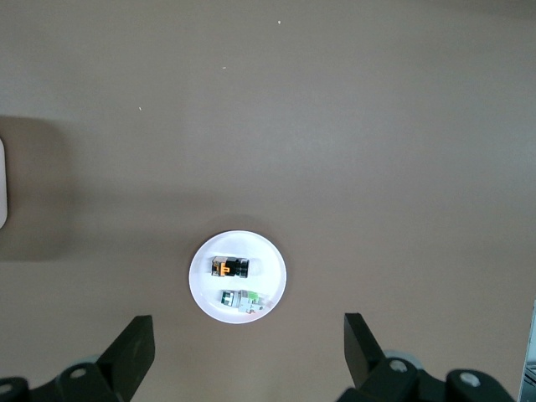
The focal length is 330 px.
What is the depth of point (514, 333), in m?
0.708
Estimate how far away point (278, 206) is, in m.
0.622
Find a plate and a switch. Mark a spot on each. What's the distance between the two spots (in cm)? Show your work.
Plate: at (204, 296), depth: about 61.9 cm
Switch: at (230, 268), depth: about 59.0 cm
Gap across the image: about 8.0 cm
Depth gap = 61.9 - 59.0 = 2.9 cm
Total distance = sqrt(gap across the image^2 + depth gap^2) = sqrt(8.0^2 + 2.9^2) = 8.5 cm
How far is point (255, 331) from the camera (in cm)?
64.9
